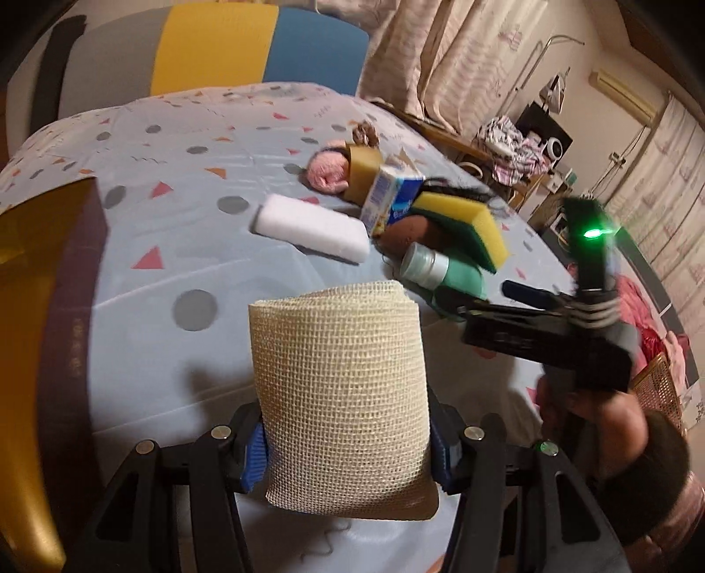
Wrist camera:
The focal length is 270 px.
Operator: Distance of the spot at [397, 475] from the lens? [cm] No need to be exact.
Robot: 7cm
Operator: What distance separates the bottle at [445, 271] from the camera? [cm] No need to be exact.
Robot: 23cm
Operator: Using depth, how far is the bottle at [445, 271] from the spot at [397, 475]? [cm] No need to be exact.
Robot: 19cm
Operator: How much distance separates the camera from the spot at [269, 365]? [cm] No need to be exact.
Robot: 8cm
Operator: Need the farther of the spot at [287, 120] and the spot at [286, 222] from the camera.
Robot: the spot at [287, 120]
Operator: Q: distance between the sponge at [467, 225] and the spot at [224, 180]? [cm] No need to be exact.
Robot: 25cm
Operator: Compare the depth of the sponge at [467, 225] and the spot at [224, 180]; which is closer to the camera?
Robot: the sponge at [467, 225]
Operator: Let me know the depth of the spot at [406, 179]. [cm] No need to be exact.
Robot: 24cm
